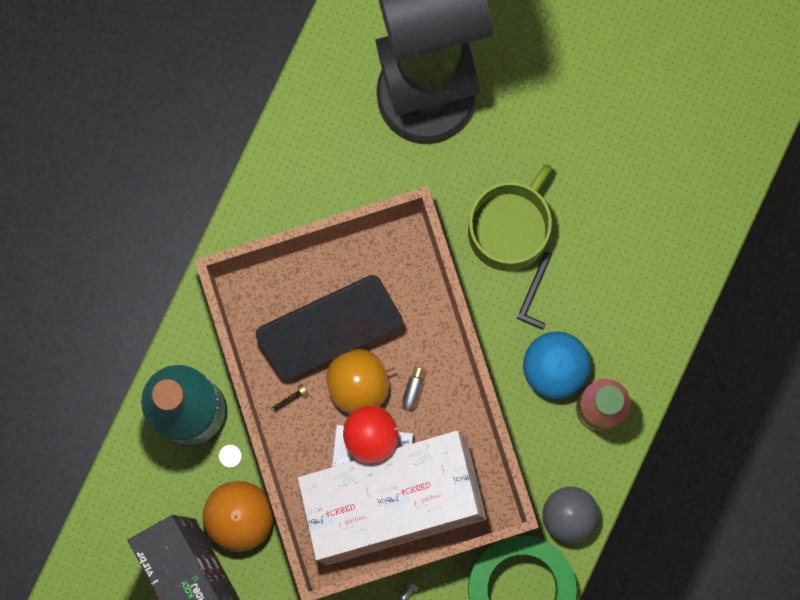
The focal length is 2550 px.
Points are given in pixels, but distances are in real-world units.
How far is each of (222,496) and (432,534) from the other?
0.229 m

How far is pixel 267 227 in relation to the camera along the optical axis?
282.6 centimetres

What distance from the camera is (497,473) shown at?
9.170ft

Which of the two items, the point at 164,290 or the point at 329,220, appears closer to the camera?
the point at 329,220

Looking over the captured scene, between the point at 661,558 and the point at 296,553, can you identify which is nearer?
the point at 296,553

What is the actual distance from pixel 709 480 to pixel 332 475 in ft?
2.940

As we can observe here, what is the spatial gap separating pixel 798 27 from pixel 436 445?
24.78 inches

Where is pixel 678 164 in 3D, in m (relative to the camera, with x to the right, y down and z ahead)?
(0.310, -0.151, 2.832)

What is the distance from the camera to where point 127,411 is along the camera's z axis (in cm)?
280.6

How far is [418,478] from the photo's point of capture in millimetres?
2701

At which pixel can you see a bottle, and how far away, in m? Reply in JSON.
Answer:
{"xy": [184, 405], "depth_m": 2.550}

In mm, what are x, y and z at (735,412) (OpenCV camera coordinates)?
(459, 154, 3482)

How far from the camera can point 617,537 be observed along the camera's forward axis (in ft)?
11.369

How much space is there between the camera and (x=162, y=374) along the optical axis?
2606 mm

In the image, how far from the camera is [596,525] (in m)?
2.752

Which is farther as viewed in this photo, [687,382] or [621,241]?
[687,382]

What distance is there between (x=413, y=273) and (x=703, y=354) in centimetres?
79.0

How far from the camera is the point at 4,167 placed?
351.9cm
